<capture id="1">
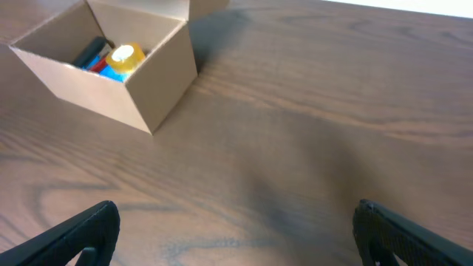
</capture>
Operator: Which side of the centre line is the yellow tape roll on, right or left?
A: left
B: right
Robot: A: left
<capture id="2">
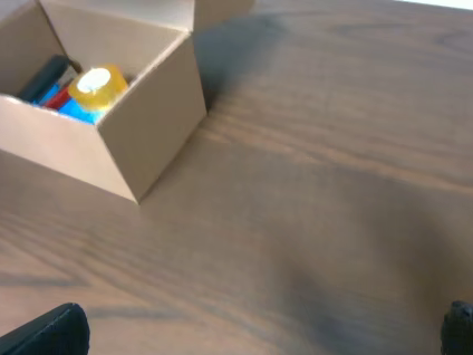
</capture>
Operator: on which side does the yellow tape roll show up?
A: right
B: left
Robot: B: left
